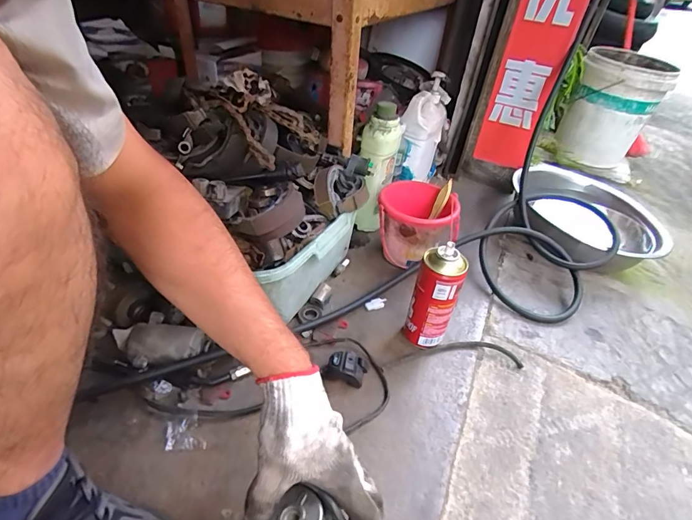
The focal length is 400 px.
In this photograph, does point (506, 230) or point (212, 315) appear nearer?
point (212, 315)

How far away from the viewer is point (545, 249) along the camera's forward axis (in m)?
0.830

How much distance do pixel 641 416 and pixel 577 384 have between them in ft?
0.340

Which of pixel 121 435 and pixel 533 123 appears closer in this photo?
pixel 121 435

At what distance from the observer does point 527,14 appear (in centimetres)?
96.4

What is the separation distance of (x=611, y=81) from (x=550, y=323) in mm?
1206

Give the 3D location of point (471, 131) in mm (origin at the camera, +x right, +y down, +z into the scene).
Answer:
(339, -348, 1092)

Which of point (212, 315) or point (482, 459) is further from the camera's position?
point (482, 459)

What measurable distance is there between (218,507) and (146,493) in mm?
84

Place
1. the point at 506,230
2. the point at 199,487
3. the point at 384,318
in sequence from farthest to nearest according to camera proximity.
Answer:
the point at 506,230 → the point at 384,318 → the point at 199,487

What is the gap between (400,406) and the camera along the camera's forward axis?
57.0 cm

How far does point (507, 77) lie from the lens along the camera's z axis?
0.982 m

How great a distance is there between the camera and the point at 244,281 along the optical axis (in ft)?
1.202

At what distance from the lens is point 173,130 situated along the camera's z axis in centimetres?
54.9

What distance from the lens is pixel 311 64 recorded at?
1.144 m

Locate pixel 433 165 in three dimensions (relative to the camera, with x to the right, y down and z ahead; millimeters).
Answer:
(241, -259, 1111)

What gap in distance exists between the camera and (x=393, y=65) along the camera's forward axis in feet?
4.377

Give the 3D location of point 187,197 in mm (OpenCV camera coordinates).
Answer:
(-141, -55, 357)

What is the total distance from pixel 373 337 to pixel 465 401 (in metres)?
0.168

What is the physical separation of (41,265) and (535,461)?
604 mm

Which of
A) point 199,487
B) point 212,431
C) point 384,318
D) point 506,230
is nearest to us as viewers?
point 199,487

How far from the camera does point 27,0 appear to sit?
0.195m

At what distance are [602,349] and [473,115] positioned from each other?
66.7cm
